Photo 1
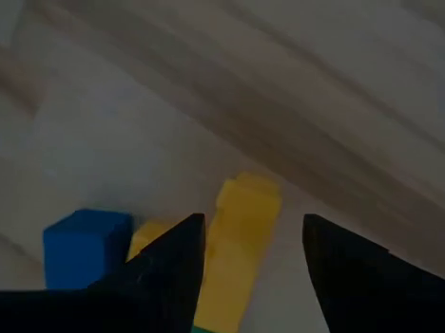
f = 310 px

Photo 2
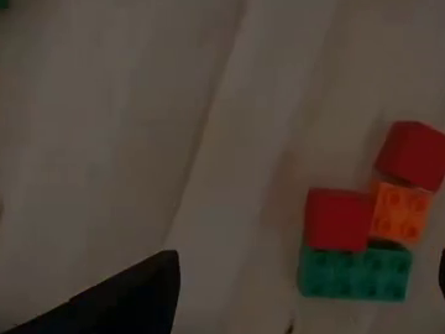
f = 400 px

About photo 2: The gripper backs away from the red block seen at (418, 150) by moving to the left.
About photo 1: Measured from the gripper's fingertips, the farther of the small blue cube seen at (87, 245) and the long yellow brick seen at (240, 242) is the small blue cube.
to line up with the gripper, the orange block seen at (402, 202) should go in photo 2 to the left.
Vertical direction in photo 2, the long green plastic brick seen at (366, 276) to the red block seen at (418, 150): up.
